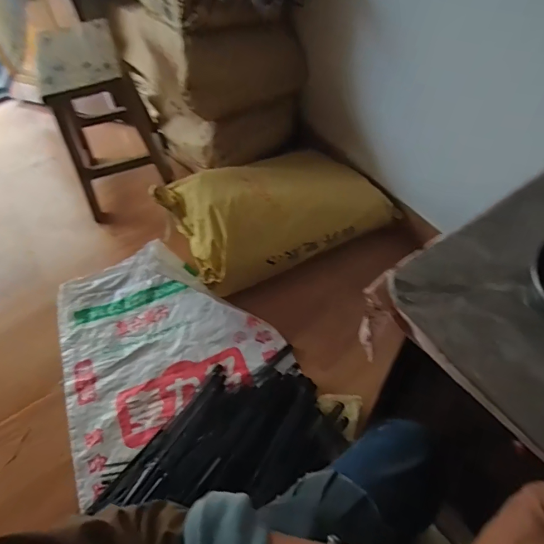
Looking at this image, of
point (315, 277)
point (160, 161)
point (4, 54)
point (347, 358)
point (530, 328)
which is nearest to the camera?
point (530, 328)

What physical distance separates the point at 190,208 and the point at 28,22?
6.050ft

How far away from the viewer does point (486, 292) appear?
1.351 ft

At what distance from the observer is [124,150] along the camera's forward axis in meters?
1.898

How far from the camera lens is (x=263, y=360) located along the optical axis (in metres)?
1.211

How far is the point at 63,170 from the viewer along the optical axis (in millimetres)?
1574

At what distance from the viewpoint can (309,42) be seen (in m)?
1.378

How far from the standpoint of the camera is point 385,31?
3.786ft

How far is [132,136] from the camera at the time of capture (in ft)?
6.178

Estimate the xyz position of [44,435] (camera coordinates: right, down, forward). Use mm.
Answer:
(-618, 444, 1137)

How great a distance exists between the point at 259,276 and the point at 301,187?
0.308m

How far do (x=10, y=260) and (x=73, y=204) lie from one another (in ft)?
0.988

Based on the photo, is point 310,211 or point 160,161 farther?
point 160,161

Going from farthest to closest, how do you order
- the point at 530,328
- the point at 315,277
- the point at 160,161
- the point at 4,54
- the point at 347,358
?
the point at 4,54 → the point at 160,161 → the point at 315,277 → the point at 347,358 → the point at 530,328

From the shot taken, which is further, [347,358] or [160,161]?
[160,161]

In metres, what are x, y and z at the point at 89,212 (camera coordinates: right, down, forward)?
(-0.690, -0.224, 1.579)

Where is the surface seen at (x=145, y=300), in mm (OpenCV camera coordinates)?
(-414, 92, 1369)

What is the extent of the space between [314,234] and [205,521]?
1.079m

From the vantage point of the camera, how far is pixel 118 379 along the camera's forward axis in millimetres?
1215

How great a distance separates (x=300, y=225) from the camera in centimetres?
125.3

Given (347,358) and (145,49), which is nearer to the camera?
(347,358)

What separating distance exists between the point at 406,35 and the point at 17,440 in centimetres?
149.9

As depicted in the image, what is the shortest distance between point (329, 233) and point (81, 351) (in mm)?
842
